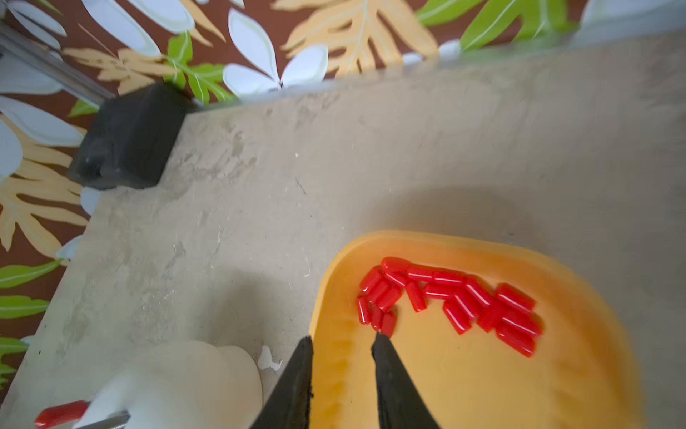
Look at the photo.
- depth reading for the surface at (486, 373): 17 cm
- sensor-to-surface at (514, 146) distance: 22 cm
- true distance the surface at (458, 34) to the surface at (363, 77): 12 cm
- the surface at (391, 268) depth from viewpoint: 21 cm
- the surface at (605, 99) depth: 20 cm
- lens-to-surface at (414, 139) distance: 26 cm
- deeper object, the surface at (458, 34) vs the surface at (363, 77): The surface at (363, 77)
